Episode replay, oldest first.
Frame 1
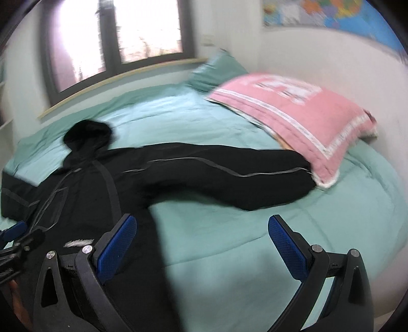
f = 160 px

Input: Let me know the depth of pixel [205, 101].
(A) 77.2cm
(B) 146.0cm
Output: A
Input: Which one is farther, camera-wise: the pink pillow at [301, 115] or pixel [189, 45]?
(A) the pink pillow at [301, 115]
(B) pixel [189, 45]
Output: B
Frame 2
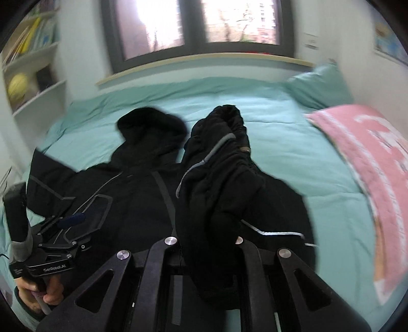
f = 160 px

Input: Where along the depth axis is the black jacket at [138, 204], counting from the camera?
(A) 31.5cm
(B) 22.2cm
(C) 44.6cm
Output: A
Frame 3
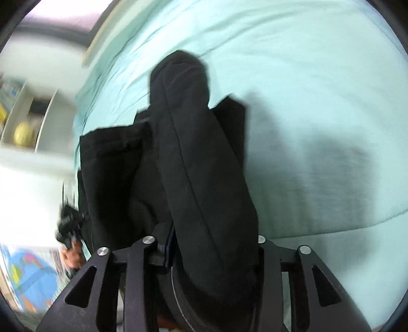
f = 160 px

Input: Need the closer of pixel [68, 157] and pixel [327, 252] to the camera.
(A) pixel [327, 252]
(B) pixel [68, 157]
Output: A
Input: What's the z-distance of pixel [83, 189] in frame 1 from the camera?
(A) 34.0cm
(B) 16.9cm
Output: A
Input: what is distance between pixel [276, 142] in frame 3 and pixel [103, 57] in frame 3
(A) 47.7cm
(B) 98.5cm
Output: B
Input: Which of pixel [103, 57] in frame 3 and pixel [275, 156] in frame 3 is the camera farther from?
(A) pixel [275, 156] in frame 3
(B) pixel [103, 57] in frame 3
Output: B
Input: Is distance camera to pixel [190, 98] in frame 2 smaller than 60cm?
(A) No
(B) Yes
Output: A
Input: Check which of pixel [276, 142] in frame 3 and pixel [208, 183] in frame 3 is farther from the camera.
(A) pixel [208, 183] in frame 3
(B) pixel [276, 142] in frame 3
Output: B
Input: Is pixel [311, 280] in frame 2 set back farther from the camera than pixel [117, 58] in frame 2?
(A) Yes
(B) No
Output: B
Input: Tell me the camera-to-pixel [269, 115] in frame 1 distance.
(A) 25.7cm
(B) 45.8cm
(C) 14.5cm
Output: B
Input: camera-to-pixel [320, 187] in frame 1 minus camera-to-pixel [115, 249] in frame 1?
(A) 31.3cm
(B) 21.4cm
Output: B
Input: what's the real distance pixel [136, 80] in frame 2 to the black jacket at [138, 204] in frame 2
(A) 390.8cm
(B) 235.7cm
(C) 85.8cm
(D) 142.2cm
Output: C
